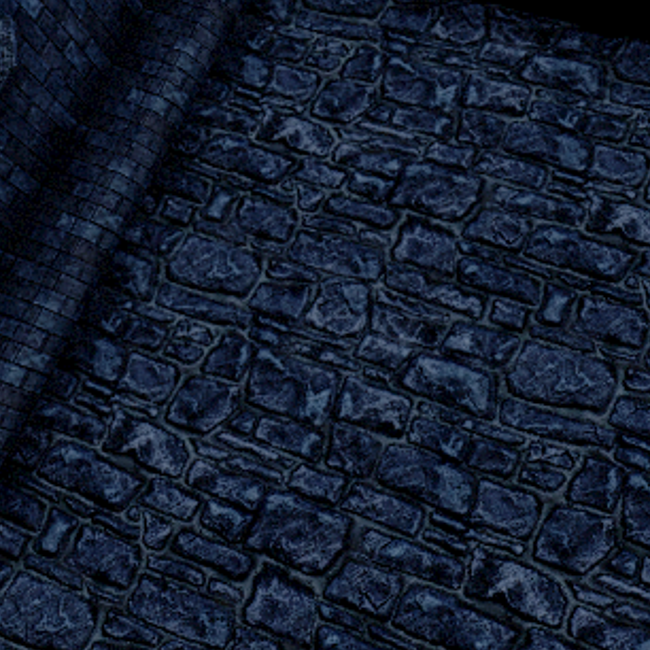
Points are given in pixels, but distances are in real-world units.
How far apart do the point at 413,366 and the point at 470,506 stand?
4.37ft

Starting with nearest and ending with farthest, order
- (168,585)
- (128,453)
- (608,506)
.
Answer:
(608,506), (168,585), (128,453)

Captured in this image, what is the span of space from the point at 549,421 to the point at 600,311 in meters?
1.14

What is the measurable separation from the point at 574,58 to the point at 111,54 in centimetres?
485

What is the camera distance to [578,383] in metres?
5.88

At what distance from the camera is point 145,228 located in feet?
23.6

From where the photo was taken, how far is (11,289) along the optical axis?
688cm

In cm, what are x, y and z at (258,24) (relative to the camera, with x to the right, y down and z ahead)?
(-71, -338, 764)

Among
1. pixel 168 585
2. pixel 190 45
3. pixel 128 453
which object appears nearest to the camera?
pixel 168 585

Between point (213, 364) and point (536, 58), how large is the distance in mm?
4554

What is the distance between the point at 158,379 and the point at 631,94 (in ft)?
18.0

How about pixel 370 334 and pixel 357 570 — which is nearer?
pixel 357 570

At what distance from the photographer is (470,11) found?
7.16m

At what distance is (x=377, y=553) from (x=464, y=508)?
83 cm

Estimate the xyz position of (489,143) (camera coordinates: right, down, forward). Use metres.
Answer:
(1.70, -1.86, 6.69)

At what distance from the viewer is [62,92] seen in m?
6.93

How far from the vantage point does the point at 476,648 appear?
550 centimetres

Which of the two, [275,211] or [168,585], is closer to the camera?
[168,585]

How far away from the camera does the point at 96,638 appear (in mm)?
6166

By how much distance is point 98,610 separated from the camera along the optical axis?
623 centimetres

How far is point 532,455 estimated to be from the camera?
5804mm

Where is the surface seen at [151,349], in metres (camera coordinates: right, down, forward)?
(-1.62, 0.22, 6.80)
